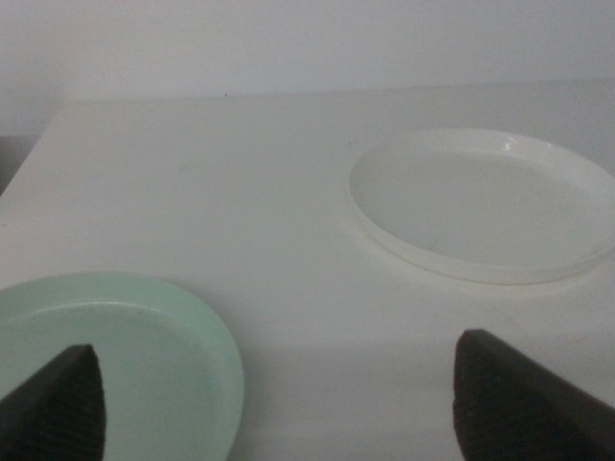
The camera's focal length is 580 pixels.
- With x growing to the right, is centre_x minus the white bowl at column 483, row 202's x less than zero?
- yes
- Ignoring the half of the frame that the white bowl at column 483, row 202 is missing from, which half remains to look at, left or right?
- right
